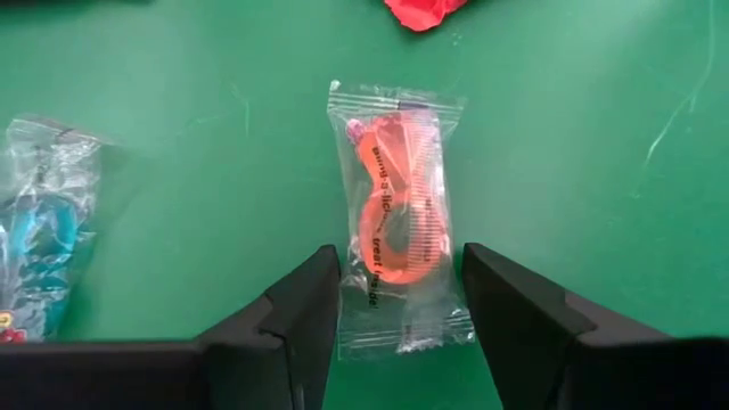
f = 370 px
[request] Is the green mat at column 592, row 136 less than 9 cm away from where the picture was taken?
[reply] nope
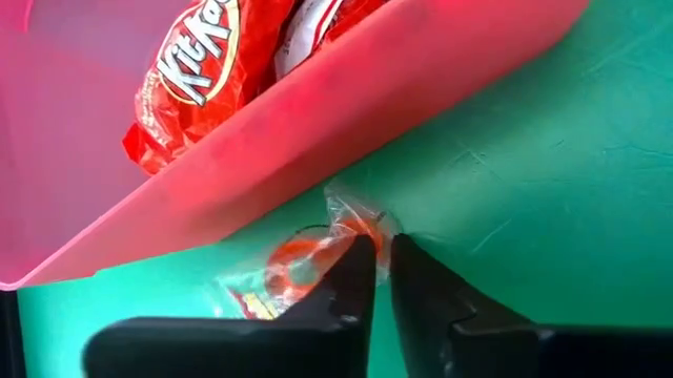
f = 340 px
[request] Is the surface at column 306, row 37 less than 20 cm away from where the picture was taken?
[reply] yep
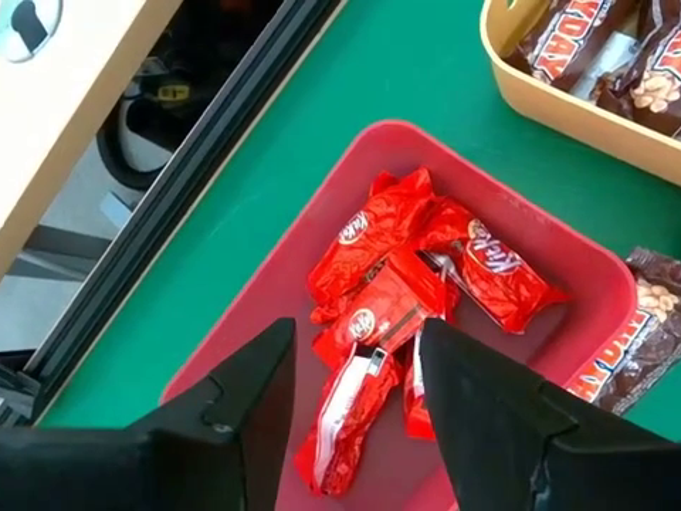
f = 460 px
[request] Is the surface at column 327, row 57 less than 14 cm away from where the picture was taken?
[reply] nope
